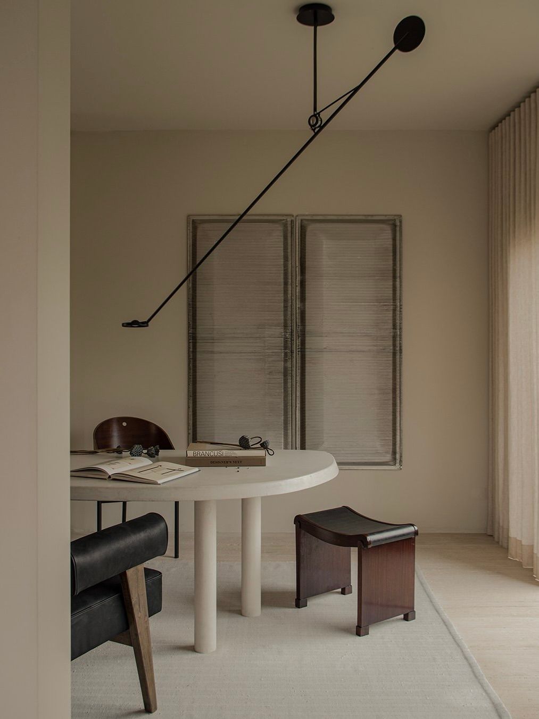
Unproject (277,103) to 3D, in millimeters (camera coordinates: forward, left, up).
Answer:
(3678, -45, 1438)

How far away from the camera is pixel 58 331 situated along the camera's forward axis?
1.42m

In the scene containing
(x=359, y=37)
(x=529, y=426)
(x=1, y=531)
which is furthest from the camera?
(x=529, y=426)

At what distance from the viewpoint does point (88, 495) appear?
2203 millimetres

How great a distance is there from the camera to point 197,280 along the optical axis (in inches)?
163

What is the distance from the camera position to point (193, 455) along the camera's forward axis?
2.56 meters

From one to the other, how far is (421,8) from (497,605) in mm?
2603

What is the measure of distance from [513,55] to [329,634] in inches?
107

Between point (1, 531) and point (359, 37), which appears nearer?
point (1, 531)

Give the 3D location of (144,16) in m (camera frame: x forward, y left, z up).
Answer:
(2.72, 0.52, 1.42)

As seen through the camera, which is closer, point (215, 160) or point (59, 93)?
point (59, 93)

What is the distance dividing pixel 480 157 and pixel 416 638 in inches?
115

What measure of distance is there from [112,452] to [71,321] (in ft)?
5.09

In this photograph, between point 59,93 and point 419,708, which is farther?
point 419,708

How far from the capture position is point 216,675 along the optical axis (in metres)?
2.30

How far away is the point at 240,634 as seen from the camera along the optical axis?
263cm

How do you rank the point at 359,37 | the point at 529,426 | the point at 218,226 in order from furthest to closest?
1. the point at 218,226
2. the point at 529,426
3. the point at 359,37

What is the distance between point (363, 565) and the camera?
8.52 feet

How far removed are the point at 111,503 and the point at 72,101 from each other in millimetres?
2373

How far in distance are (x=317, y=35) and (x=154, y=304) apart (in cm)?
191

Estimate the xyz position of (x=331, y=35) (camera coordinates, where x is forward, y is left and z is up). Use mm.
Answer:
(2900, -276, 1431)

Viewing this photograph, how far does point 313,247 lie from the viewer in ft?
13.5

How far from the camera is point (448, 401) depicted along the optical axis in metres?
4.13
